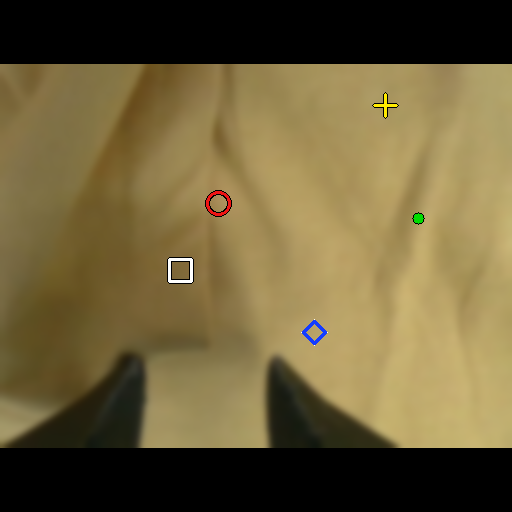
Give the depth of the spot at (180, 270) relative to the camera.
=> 14.7 centimeters
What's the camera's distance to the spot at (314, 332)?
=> 16.0 centimeters
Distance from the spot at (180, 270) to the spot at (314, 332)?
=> 4.4 centimeters
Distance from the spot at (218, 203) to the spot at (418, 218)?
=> 5.4 centimeters
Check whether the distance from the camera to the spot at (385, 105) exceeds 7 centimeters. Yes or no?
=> yes
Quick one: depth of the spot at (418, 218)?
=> 15.1 centimeters
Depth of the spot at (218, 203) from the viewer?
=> 14.3 centimeters
